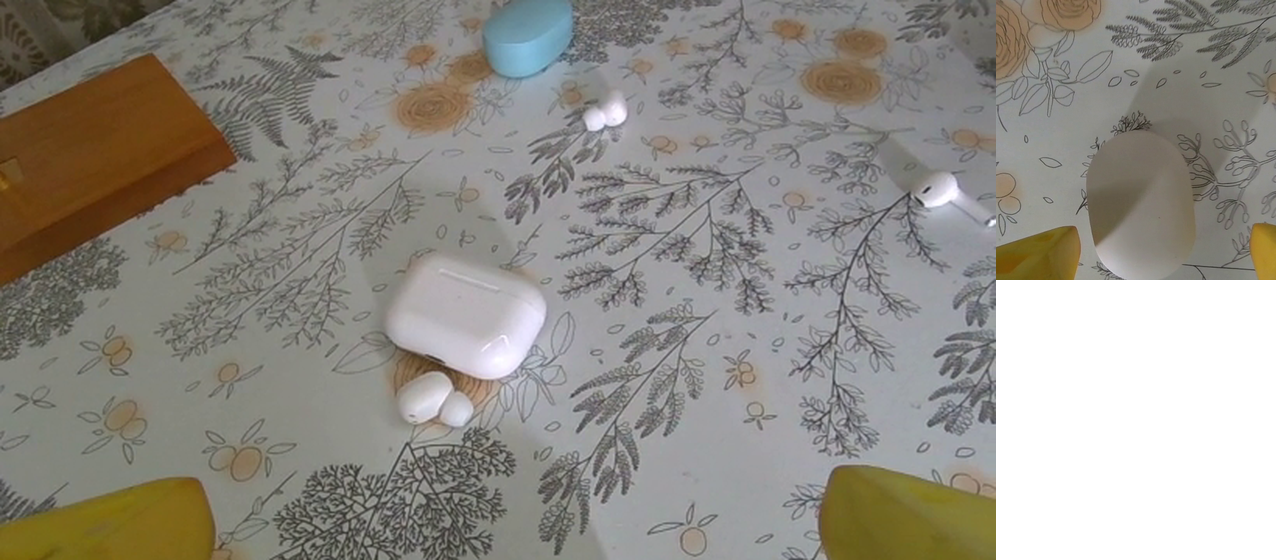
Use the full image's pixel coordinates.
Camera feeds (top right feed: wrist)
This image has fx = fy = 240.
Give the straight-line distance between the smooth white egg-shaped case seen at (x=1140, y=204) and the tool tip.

roughly 17 millimetres

